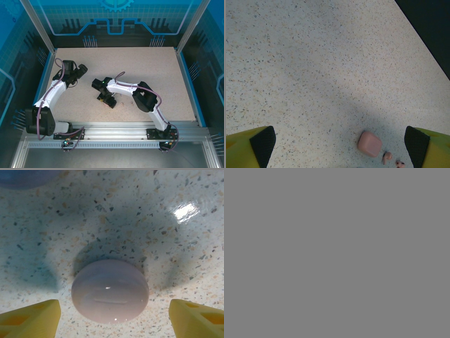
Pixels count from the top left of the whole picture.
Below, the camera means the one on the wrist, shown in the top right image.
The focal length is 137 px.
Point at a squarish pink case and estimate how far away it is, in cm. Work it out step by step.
Position in the image: (369, 143)
Edge pixels: (365, 154), (374, 134)
Apparent span = sqrt((374 - 365)^2 + (154 - 134)^2) = 22 px
Actual span ≈ 4.5 cm
Depth = focal length * actual span / apparent span = 137 * 4.5 / 22 = 28.0 cm
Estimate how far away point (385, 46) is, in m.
0.36
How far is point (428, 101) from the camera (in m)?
0.47
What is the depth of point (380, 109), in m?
0.34
